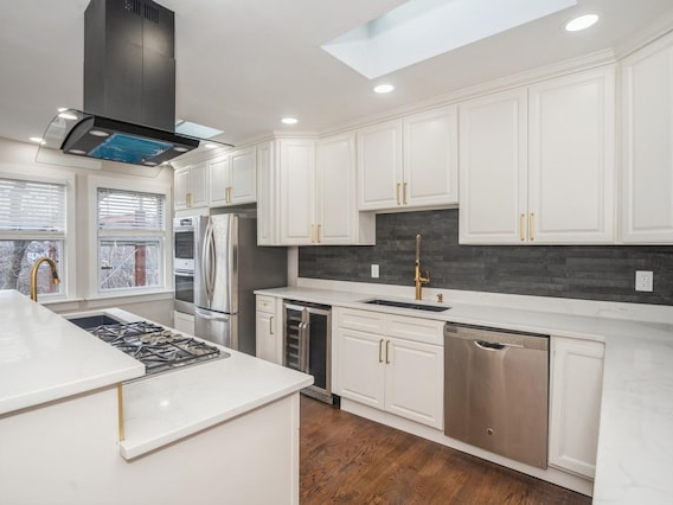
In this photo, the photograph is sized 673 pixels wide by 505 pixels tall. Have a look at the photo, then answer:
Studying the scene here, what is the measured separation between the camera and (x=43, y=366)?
0.87 m

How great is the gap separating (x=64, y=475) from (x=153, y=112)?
1.35 m

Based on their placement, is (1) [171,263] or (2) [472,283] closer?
(2) [472,283]

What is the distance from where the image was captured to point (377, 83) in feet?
8.11

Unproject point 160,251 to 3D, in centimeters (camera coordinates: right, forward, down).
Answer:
(-225, 458, -1)

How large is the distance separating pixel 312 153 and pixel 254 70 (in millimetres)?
1289

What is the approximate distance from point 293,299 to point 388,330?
3.20 ft

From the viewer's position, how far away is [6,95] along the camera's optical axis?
2.50 m

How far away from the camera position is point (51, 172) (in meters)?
3.67

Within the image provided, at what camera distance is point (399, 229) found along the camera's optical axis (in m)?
3.28

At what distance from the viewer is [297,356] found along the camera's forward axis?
329 centimetres

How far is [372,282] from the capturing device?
3457 mm

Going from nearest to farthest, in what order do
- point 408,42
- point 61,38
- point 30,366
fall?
point 30,366, point 61,38, point 408,42

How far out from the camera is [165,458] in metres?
1.02

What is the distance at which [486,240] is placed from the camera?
2546 mm

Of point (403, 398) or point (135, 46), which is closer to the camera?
point (135, 46)

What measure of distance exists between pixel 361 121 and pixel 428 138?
2.11 ft

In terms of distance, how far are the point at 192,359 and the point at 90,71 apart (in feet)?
4.32

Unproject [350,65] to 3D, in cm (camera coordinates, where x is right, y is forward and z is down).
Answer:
(8, 223, -113)

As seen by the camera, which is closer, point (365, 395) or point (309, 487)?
point (309, 487)

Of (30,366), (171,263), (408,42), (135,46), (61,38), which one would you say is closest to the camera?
(30,366)

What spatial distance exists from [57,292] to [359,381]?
328 centimetres

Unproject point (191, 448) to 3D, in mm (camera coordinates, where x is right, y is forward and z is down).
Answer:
(-429, 1065, 579)
